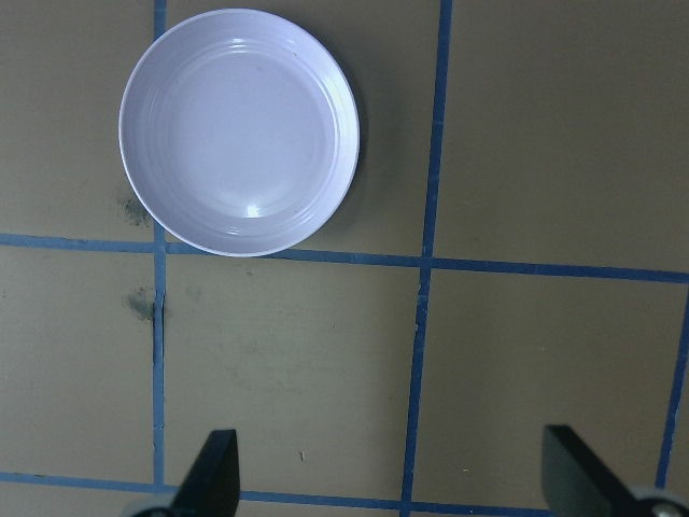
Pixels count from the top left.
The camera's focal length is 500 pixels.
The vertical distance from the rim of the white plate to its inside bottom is 2.3 centimeters.
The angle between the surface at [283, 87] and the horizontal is 2°.
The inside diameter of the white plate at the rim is 18.9 centimeters.
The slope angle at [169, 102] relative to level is 22°.
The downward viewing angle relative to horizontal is 81°.
